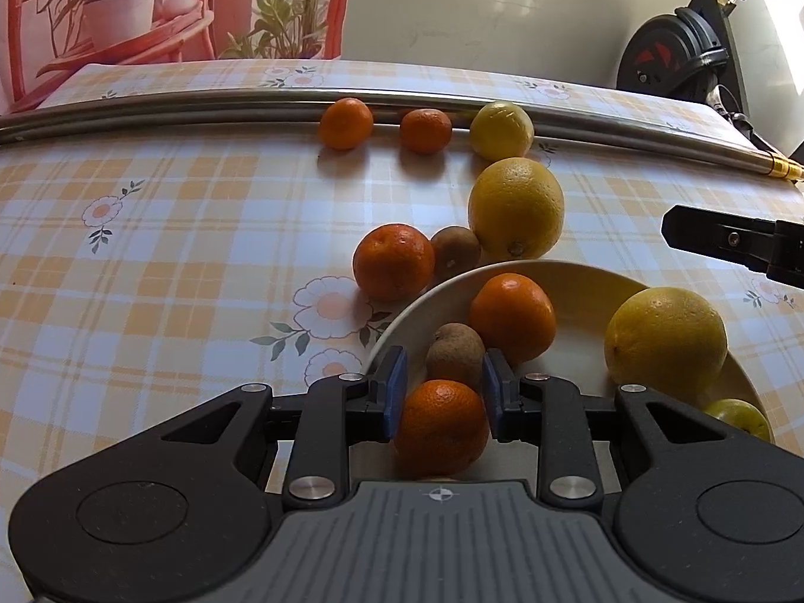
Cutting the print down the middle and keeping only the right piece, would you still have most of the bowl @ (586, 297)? yes
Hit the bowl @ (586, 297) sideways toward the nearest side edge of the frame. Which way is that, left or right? right
